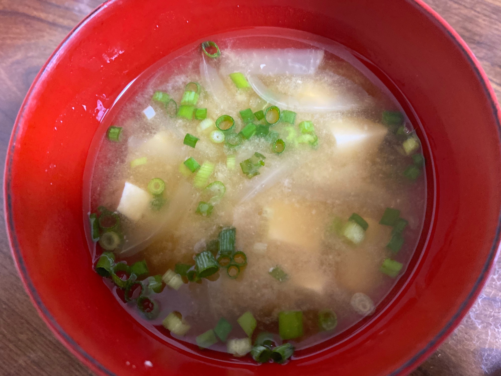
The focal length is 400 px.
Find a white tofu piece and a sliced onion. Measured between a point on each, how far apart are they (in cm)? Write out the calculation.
White tofu piece: at (357, 135), depth ≈ 11.0 cm
Sliced onion: at (314, 101), depth ≈ 11.3 cm
Gap across the image ≈ 1.5 cm
Depth gap = 11.3 - 11.0 = 0.3 cm
Straight-line distance = √(gap across the image² + depth gap²) = √(1.5² + 0.3²) = 1.5 cm
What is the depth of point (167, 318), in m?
0.102
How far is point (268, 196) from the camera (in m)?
0.107
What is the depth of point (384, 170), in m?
0.110
